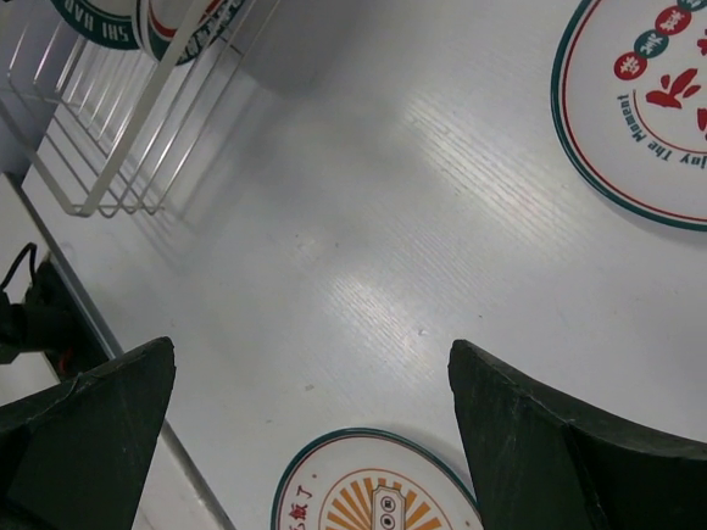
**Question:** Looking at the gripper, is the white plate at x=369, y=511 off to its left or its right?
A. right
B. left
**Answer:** A.

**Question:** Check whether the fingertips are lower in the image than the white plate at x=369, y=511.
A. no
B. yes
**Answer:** A.

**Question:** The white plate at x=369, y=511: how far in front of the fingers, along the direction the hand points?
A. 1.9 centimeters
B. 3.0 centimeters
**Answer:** B.

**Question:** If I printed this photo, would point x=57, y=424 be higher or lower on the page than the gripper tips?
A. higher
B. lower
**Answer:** B.

